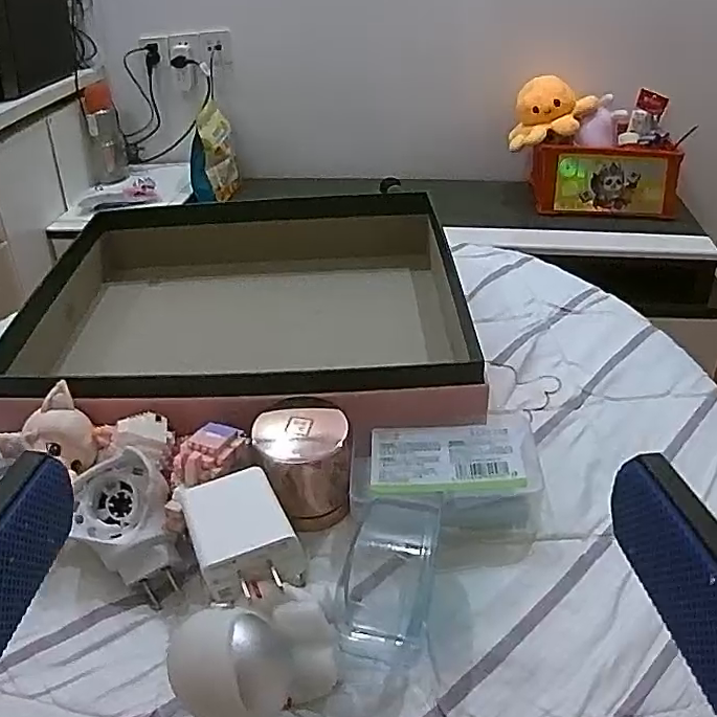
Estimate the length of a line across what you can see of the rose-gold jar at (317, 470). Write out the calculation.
Physical size: about 6.4 cm
Endpoints: (285, 401), (341, 519)
Apparent size = sqrt((341 - 285)^2 + (519 - 401)^2) = 131 px
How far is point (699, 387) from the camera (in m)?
0.360
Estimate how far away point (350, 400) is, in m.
0.317
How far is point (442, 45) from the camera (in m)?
1.429
